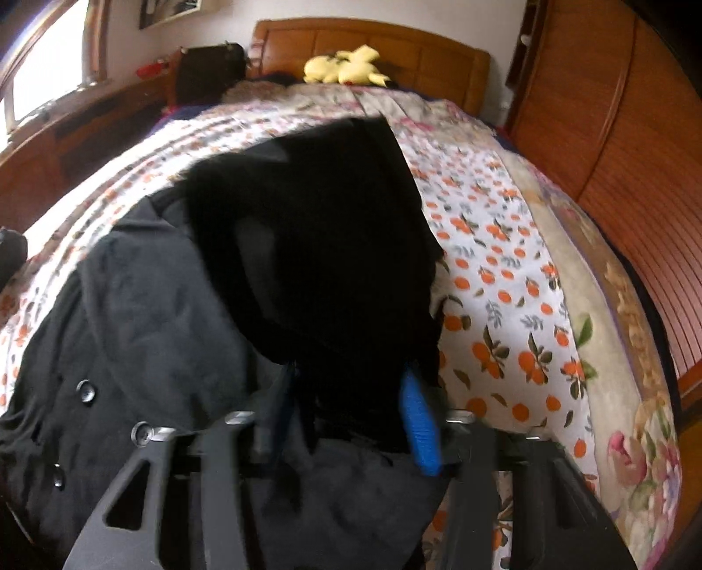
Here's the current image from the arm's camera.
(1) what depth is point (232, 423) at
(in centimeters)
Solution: Approximately 7.2cm.
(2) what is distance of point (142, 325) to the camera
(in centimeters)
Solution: Approximately 20.8cm.
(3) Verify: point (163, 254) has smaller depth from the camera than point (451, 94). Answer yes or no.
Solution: Yes.
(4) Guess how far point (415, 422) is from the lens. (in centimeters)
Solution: Approximately 8.6cm.
